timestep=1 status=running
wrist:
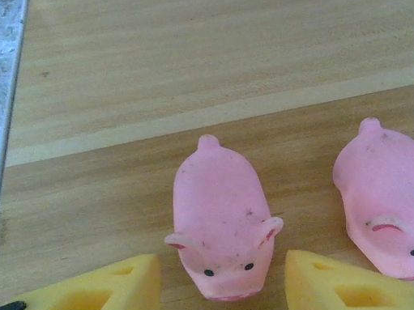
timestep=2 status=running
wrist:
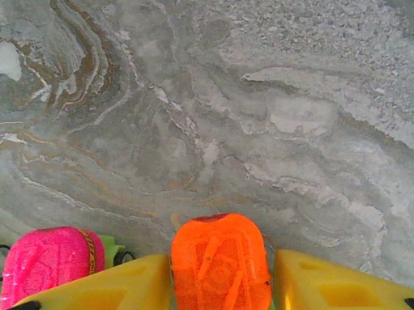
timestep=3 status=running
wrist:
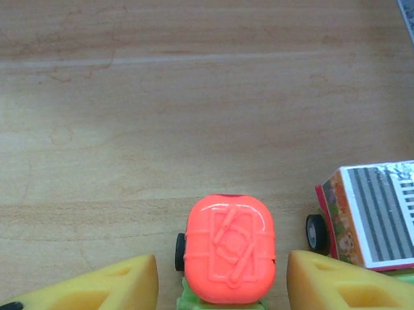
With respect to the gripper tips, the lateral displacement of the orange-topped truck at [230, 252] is 0.2 centimetres to the right.
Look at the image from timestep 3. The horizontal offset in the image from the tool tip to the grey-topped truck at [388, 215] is 4.6 centimetres to the right.
